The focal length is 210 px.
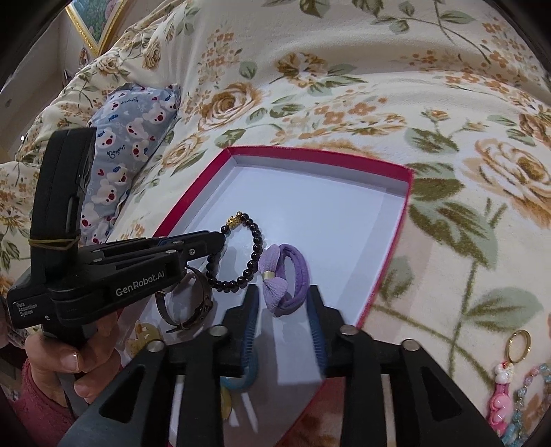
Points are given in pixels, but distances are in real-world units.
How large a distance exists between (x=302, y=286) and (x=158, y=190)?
382 mm

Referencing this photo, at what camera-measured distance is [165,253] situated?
0.115 meters

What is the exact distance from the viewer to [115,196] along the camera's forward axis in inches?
17.13

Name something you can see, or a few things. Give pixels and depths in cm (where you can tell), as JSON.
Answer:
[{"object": "blue ring", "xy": [243, 383]}, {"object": "purple bow hair tie", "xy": [282, 279]}, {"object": "box", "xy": [310, 151], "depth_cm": 18.2}, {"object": "metal wristwatch", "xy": [186, 303], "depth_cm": 17.4}, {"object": "pink charm", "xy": [506, 378]}, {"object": "blue patterned pillow", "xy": [131, 120], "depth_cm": 42.7}]

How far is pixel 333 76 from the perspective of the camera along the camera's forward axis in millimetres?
303

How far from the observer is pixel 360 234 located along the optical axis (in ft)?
0.484

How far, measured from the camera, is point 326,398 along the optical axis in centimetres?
9.6

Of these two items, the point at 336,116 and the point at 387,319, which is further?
the point at 336,116

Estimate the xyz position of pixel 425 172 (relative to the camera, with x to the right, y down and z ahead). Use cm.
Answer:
(13.4, -5.8, 15.5)

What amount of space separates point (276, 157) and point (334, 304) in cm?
15.6

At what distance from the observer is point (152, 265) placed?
98mm

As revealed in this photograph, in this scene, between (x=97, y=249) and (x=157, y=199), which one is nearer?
(x=97, y=249)

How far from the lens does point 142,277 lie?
91 mm

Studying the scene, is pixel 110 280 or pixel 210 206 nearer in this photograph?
pixel 110 280

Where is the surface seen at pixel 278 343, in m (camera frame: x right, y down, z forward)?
(-0.001, 0.072, 0.128)

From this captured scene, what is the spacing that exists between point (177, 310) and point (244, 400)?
104 millimetres

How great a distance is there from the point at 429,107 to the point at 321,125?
0.520 feet

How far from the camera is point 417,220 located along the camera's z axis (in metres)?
0.141
